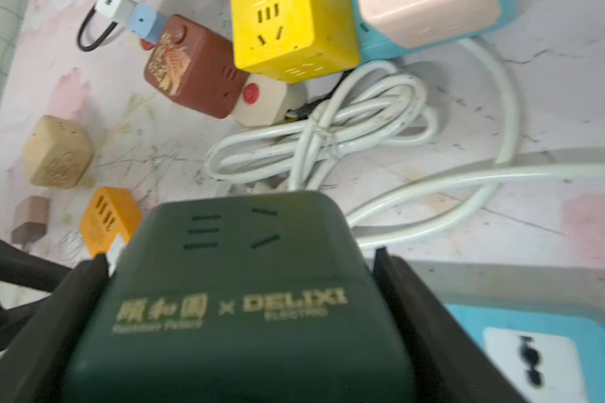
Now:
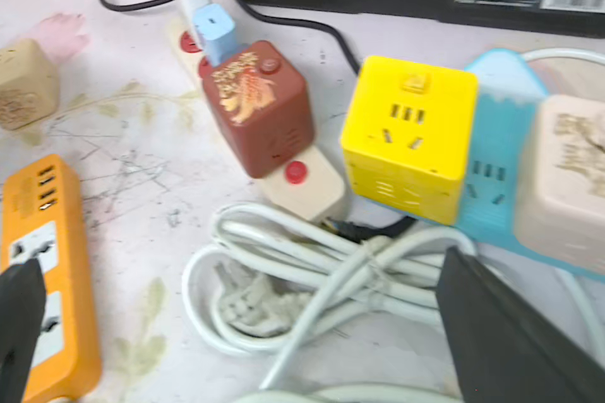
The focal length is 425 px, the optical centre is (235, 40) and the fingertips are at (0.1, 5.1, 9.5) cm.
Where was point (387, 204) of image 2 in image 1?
[314, 76]
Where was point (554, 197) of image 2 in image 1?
[372, 14]
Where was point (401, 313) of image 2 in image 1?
[356, 148]
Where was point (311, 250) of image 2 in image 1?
[282, 144]
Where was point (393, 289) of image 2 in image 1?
[339, 137]
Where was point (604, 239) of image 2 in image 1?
[427, 18]
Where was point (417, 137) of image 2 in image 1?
[279, 28]
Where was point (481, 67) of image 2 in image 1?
out of view
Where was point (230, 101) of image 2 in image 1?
[165, 81]
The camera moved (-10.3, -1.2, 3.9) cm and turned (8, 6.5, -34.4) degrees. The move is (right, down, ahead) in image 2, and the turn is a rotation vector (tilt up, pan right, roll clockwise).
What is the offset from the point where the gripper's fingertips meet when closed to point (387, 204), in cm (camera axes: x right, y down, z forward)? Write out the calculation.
Same point in image 1: (314, 76)
Lens distortion: small
Corrected for the turn = (314, 76) rotated by (-8, -6.5, 34.4) degrees = (217, 158)
Disparity in x = 217 - 387 = -170 px
Pixels from centre = 217 - 235 = -18 px
Depth = (focal length · move right - pixels from centre · move ahead) / disparity = (425 · (-10.3) - (-18) · 3.9) / (-170) = (-4377.5 - (-70.2)) / (-170) = -4307.3 / (-170) = 25.3 cm
Right of the camera ≈ 9.1 cm
Down from the camera ≈ 9.2 cm
From the fingertips = (right, down, depth) - fingertips = (9.1, 9.2, 25.3) - (0.1, 5.1, 9.5) = (9.0, 4.1, 15.8) cm
Would the fingertips close on that exact spot? no
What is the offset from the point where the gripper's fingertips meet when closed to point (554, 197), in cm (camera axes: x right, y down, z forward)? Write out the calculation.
Same point in image 1: (372, 14)
Lens distortion: small
Corrected for the turn = (372, 14) rotated by (-8, -6.5, 34.4) degrees = (298, 137)
Disparity in x = 298 - 554 = -256 px
Pixels from centre = 298 - 235 = 63 px
Depth = (focal length · move right - pixels from centre · move ahead) / disparity = (425 · (-10.3) - 63 · 3.9) / (-256) = (-4377.5 - 245.7) / (-256) = -4623.2 / (-256) = 18.1 cm
Right of the camera ≈ 13.6 cm
Down from the camera ≈ 6.3 cm
From the fingertips = (right, down, depth) - fingertips = (13.6, 6.3, 18.1) - (0.1, 5.1, 9.5) = (13.5, 1.2, 8.6) cm
Would the fingertips close on that exact spot? no
